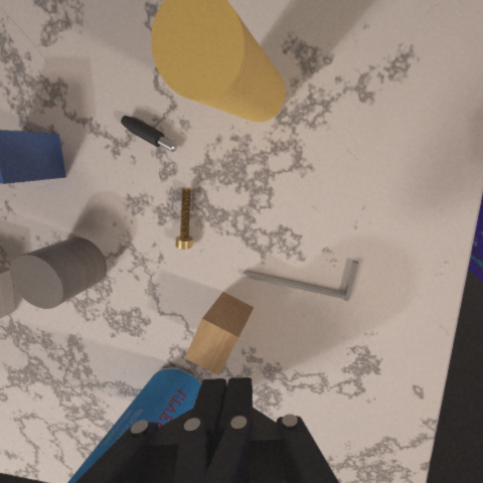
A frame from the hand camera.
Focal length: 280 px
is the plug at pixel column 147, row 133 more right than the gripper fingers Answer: No
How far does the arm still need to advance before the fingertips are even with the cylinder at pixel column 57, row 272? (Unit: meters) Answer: ~0.084 m
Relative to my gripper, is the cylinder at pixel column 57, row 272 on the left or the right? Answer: Left
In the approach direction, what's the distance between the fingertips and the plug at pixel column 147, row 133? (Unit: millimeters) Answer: ~90 mm
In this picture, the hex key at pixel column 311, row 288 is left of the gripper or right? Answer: Right
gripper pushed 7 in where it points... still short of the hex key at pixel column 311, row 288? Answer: No
